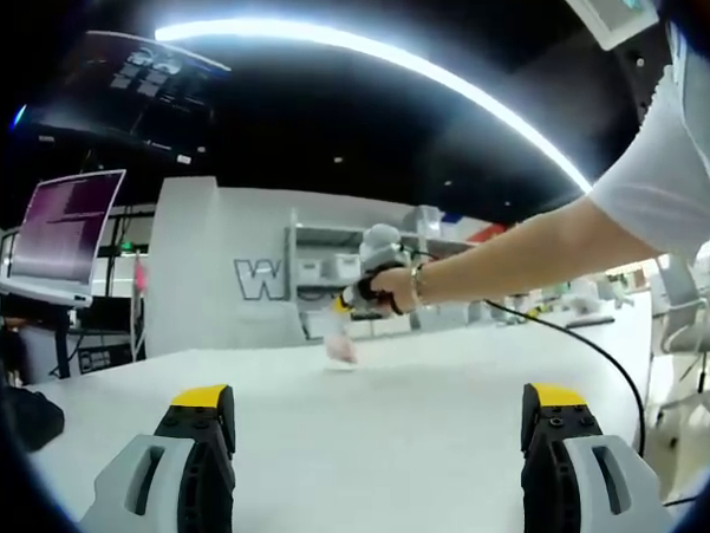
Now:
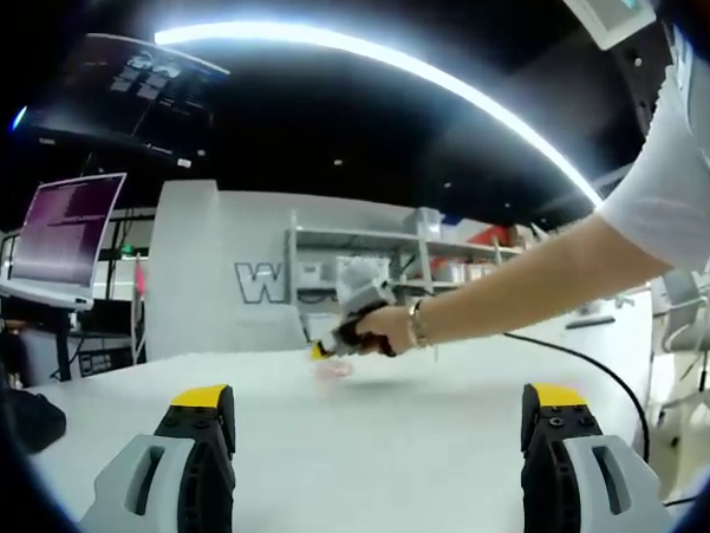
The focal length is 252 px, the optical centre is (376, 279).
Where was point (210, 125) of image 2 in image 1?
[211, 122]
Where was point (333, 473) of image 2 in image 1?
[335, 471]
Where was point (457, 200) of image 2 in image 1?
[458, 198]
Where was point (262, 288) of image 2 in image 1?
[262, 285]
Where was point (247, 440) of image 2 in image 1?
[247, 439]
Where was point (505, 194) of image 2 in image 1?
[504, 192]
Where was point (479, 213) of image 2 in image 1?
[479, 211]
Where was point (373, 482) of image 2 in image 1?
[376, 480]
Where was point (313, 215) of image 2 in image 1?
[313, 213]
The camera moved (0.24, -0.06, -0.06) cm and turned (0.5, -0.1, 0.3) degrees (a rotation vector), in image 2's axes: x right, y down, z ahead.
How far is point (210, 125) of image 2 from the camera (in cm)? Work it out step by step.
Same point in image 1: (211, 122)
Lens distortion: too large to triangulate
Estimated depth ~ 175.0 cm
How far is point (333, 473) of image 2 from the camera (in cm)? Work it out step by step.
Same point in image 1: (335, 471)
Lens distortion: too large to triangulate
Estimated depth ~ 12.1 cm
